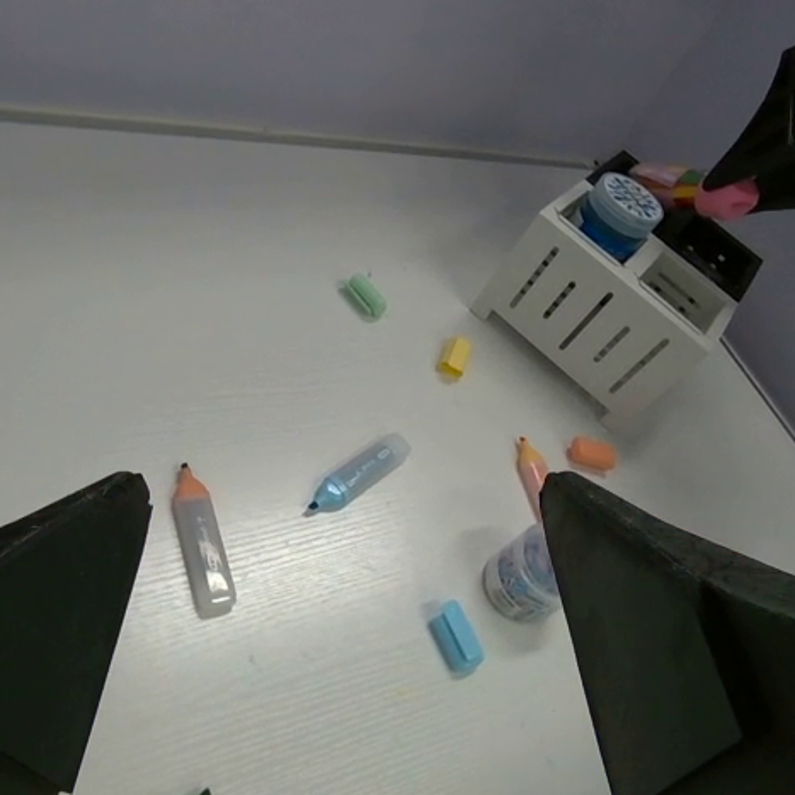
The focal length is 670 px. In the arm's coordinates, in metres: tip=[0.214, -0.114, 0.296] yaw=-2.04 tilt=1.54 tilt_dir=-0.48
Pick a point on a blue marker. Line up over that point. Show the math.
Blue marker: pixel (382, 457)
Spot straight below the gripper: (178, 738)
Error right in the image ~ 0.118 m
Error up in the image ~ 0.205 m
Image right, in the arm's axes = (cos(yaw), sin(yaw)) = (cos(-2.04), sin(-2.04)) = (-0.452, -0.892)
Image up, in the arm's axes = (-sin(yaw), cos(yaw)) = (0.892, -0.452)
Move = error right * image right + error up * image up = 0.118 * (-0.452, -0.892) + 0.205 * (0.892, -0.452) = (0.130, -0.198) m
New position = tip + move = (0.214, -0.114) + (0.130, -0.198) = (0.344, -0.312) m
Length of the move = sqrt(0.130**2 + (-0.198)**2) = 0.237 m
Lined up already (within 0.02 m)? 0.237 >= 0.02, so no
